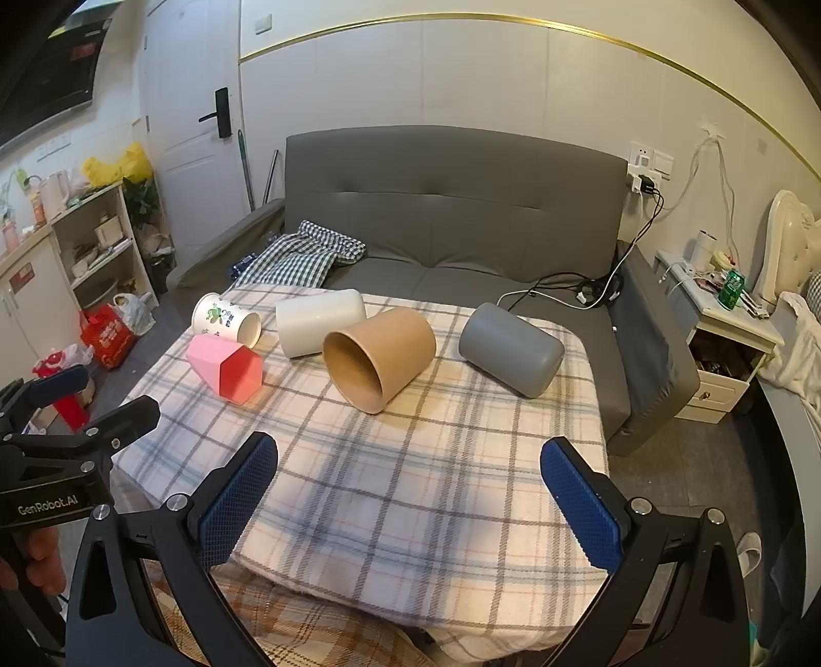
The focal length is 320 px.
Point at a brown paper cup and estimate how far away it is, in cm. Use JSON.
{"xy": [372, 357], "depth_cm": 26.0}
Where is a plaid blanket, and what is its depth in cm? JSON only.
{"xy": [417, 512], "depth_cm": 23.1}
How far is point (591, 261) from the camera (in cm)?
82.0
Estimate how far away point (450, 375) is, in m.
0.35
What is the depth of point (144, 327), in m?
1.24
